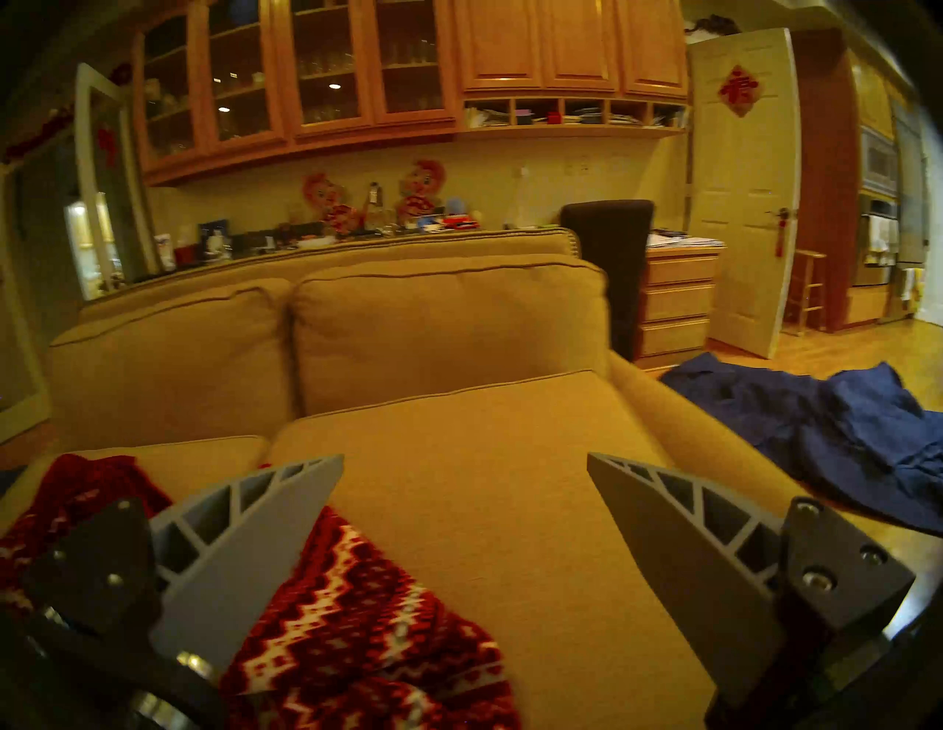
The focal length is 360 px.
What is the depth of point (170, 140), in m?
1.538
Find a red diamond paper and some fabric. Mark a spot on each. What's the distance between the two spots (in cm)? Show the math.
Red diamond paper: pixel (741, 89), depth ≈ 164.6 cm
Fabric: pixel (384, 330), depth ≈ 65.4 cm
Difference in the image plane ≈ 234.9 cm
Depth difference = 164.6 − 65.4 = 99.2 cm
Distance = √(difference in the image plane² + depth difference²) = √(234.9² + 99.2²) = 255.0 cm
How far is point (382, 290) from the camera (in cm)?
67.7
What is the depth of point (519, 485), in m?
0.415
